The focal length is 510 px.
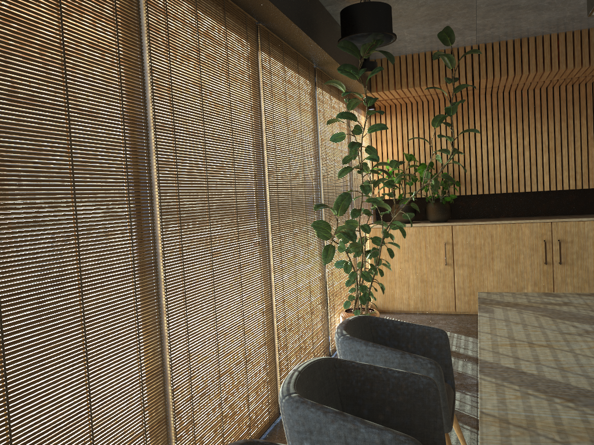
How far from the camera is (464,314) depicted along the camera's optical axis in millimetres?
7098

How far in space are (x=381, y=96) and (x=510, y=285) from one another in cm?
310

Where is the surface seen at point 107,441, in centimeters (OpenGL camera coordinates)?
(-80, -93, -219)

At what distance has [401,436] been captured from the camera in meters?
1.86

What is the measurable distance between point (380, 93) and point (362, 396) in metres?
5.12

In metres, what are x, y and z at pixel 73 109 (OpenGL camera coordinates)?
(-0.90, 0.46, -2.08)

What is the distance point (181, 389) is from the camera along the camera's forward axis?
274cm

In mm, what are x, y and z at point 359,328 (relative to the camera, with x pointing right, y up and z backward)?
(398, -676, -3285)

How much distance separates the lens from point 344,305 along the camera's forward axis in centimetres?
558

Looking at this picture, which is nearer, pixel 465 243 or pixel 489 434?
pixel 489 434

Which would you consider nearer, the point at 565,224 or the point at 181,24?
the point at 181,24

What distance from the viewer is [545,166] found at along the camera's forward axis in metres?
7.19

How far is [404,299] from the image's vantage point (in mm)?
7351

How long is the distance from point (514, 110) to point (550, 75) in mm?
973

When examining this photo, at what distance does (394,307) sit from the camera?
7401mm

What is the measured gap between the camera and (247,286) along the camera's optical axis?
355cm

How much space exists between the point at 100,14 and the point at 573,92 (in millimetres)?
6747

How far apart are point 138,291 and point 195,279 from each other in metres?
0.52

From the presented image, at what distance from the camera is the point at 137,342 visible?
2412mm

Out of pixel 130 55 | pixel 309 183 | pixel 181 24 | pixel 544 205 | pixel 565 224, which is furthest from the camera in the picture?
pixel 544 205

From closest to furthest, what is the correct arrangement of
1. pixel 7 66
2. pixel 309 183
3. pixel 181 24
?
pixel 7 66 < pixel 181 24 < pixel 309 183

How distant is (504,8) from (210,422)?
4.69m

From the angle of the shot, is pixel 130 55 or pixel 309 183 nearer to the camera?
pixel 130 55
